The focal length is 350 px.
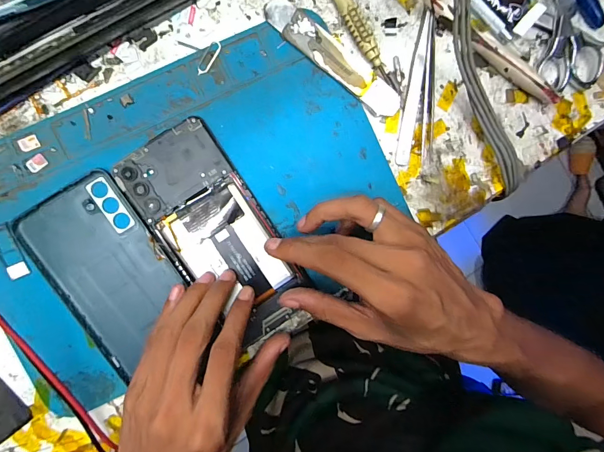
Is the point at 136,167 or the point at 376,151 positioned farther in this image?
the point at 376,151

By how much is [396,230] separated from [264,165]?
0.339 feet

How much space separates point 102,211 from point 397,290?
0.672ft

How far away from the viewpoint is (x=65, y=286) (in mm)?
246

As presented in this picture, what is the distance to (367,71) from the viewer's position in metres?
0.249

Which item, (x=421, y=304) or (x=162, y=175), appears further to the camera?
(x=162, y=175)

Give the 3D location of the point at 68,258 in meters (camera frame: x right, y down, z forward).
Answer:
(-0.165, 0.023, 0.245)

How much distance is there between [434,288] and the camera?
0.671 ft

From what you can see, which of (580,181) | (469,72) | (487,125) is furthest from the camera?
(580,181)

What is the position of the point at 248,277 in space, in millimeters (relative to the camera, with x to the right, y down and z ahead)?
(-38, 37, 249)

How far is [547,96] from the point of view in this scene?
255 mm

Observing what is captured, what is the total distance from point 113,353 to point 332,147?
218 millimetres

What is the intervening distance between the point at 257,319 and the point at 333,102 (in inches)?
6.60

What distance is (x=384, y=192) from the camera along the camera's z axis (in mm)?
262

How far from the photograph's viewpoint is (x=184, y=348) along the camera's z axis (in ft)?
0.671

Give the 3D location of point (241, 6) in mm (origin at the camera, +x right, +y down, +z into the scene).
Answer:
(-43, -156, 240)

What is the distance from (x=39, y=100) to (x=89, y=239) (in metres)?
0.101

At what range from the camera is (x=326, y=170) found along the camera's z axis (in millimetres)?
254

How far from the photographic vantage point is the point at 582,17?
264mm

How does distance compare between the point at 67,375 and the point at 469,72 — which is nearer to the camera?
the point at 469,72

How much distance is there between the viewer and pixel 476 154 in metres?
0.269

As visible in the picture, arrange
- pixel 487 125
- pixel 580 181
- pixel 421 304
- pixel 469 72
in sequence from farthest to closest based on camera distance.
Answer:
pixel 580 181 → pixel 487 125 → pixel 469 72 → pixel 421 304

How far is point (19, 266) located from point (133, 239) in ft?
0.270
